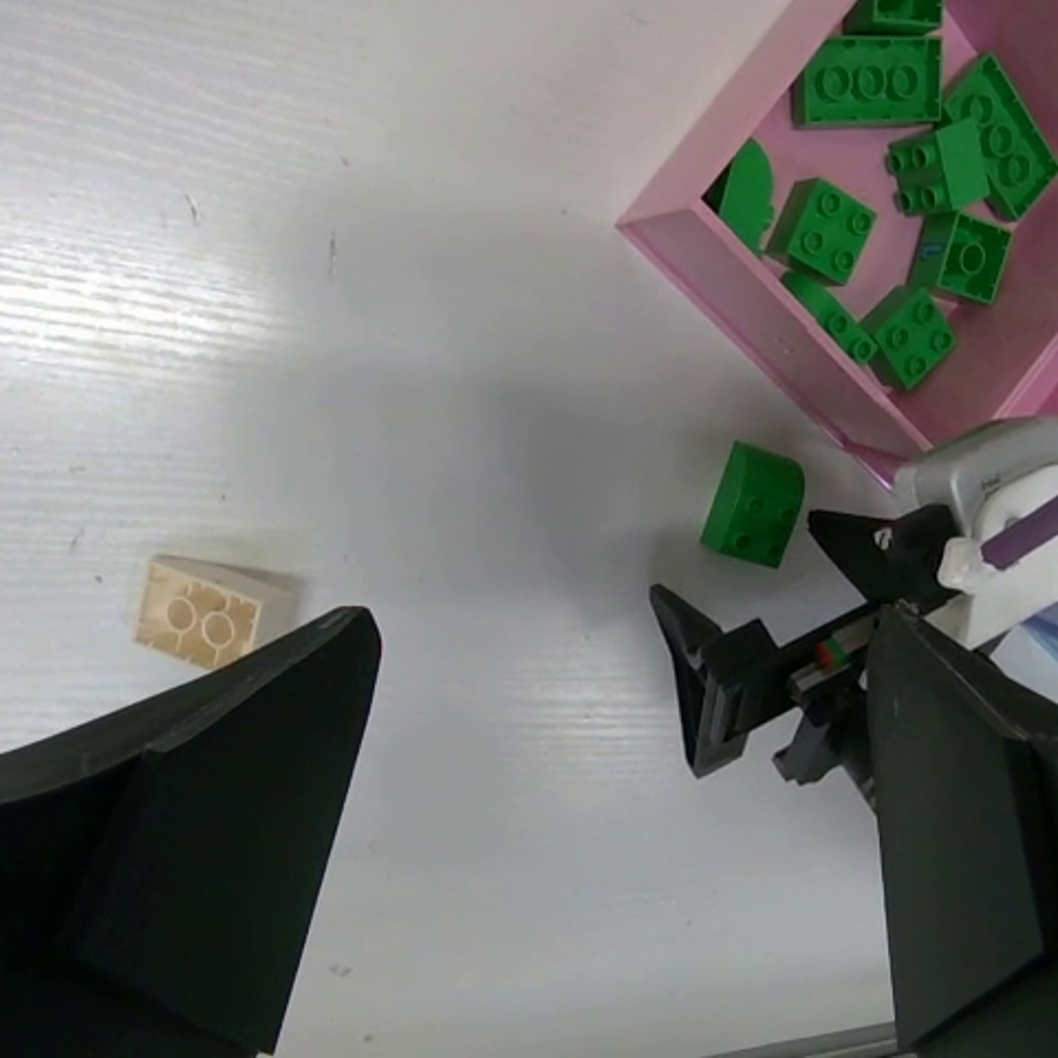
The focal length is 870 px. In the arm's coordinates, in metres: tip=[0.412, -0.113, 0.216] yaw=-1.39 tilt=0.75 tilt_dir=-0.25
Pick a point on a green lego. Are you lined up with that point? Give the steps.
Green lego: at (1026, 166)
Going straight down, the gripper lands at: (421, 476)
Offset right in the image ≈ 0.262 m
Offset up in the image ≈ 0.130 m
Image right, in the arm's axes = (cos(yaw), sin(yaw)) = (cos(-1.39), sin(-1.39)) = (0.180, -0.984)
Image up, in the arm's axes = (-sin(yaw), cos(yaw)) = (0.984, 0.180)
Move = offset right · image right + offset up · image up = 0.262 · (0.180, -0.984) + 0.130 · (0.984, 0.180) = (0.175, -0.234) m
Target = tip + move = (0.412, -0.113) + (0.175, -0.234) = (0.587, -0.347) m
Distance to move = √(0.175² + (-0.234)²) = 0.292 m
Lined up (within 0.02 m)? 0.292 ≥ 0.02, so no
